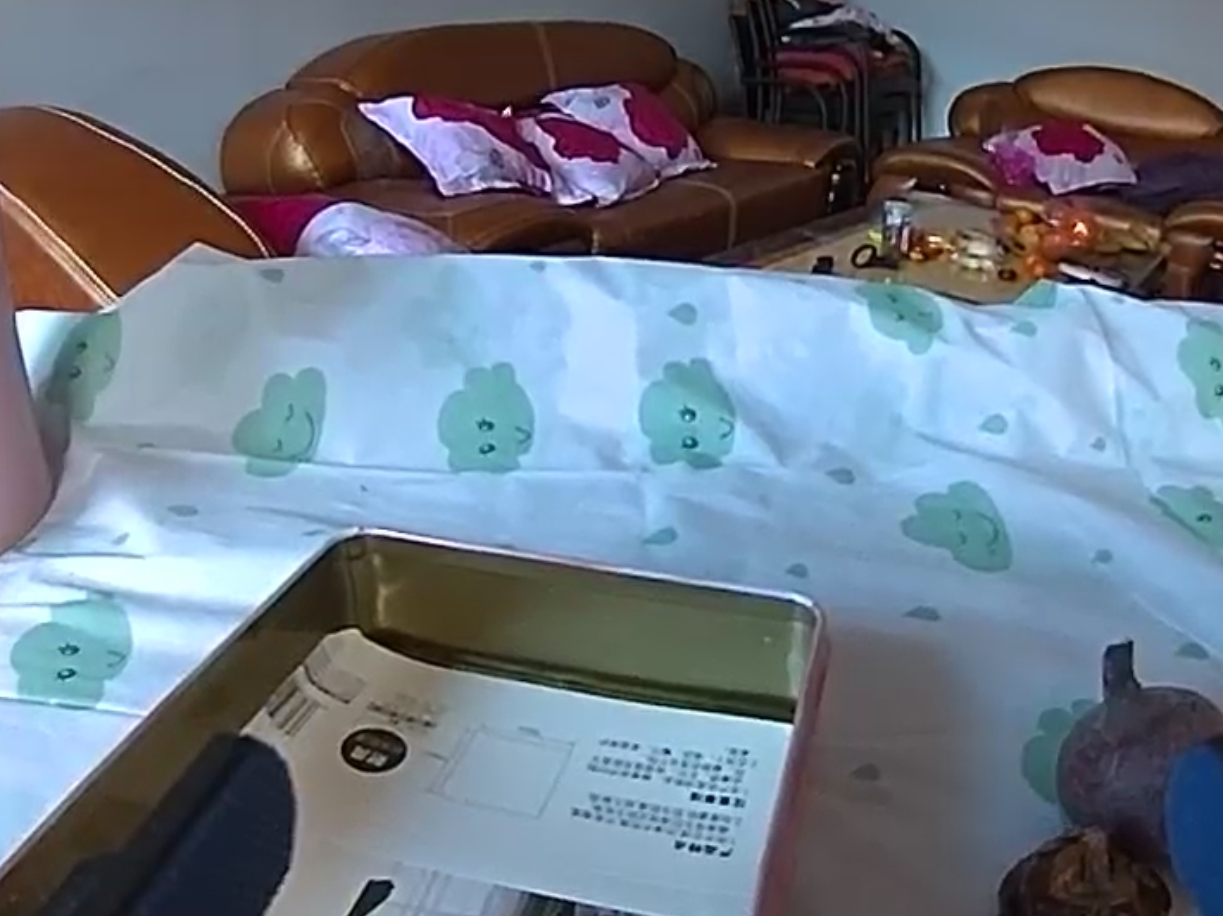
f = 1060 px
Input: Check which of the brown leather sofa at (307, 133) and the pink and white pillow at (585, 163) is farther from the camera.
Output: Farther: the pink and white pillow
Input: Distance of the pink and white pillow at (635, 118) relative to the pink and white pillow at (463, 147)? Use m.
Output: Just about 0.864 m.
